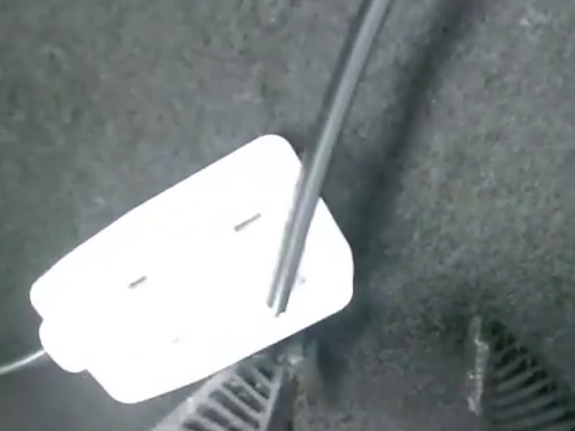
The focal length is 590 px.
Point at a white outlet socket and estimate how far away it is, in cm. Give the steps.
Location: (192, 287)
Edge pixels: (142, 203), (233, 363)
Size in pixels = √((233 - 142)² + (363 - 203)²) = 184 px
Physical size ≈ 3.4 cm
Depth = focal length · physical size / size in pixels = 590 · 3.4 / 184 = 10.9 cm
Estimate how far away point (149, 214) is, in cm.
10.9
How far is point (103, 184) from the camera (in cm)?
11.0
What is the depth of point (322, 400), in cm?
12.3
